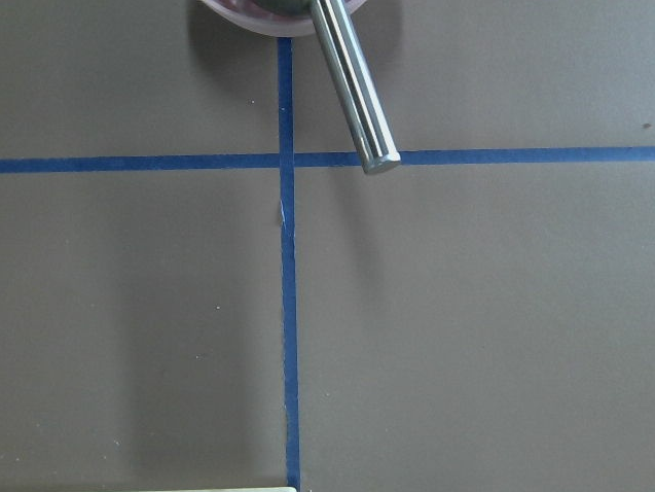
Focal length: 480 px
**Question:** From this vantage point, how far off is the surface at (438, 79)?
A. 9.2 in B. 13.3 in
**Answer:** B

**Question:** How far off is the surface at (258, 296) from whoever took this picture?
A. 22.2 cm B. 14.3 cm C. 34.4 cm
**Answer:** C

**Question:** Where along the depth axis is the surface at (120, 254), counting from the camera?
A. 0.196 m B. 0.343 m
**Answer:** B

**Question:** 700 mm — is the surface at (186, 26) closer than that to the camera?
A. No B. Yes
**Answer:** B

